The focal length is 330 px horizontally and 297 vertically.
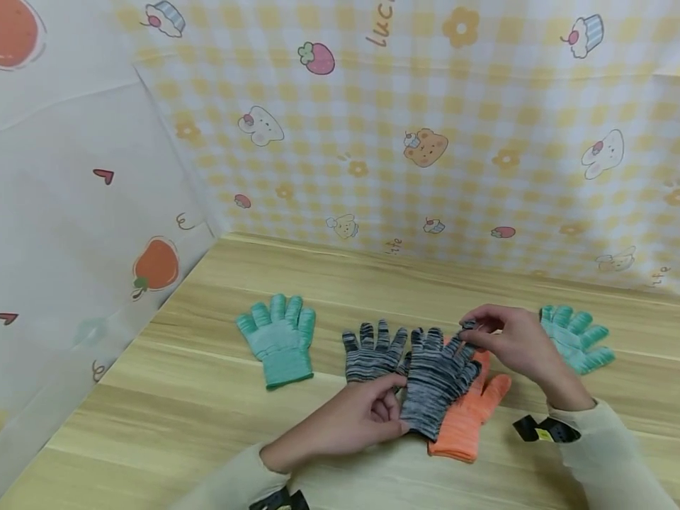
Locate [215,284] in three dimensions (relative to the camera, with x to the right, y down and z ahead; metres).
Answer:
(-0.235, 0.063, 0.665)

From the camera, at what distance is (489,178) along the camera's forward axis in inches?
18.61

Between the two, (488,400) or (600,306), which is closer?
(488,400)

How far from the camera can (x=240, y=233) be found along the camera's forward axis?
76.6 centimetres

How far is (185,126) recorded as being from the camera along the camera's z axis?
1.868 ft

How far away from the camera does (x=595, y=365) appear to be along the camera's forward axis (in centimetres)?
48.7

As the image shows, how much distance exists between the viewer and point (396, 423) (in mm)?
390

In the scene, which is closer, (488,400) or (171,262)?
(488,400)

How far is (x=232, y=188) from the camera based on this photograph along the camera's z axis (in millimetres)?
671

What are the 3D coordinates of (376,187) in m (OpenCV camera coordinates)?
(0.065, -0.132, 0.576)

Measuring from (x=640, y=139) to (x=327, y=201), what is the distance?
48.7 cm

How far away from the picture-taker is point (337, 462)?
0.429 metres

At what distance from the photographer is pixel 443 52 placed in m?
0.368

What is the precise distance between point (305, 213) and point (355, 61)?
1.053ft

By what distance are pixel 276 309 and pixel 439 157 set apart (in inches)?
15.64

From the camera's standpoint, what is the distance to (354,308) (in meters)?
0.603

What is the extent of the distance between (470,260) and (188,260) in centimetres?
56.8

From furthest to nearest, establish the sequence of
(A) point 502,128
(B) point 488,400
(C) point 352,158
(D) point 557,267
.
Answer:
(D) point 557,267 → (C) point 352,158 → (B) point 488,400 → (A) point 502,128

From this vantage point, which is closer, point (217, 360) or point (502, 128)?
point (502, 128)

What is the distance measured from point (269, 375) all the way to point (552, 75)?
1.885 feet

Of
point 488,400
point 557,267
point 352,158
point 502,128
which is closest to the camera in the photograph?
point 502,128

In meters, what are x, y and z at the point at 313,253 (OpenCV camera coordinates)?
(-0.053, -0.004, 0.713)

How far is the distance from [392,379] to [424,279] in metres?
0.281
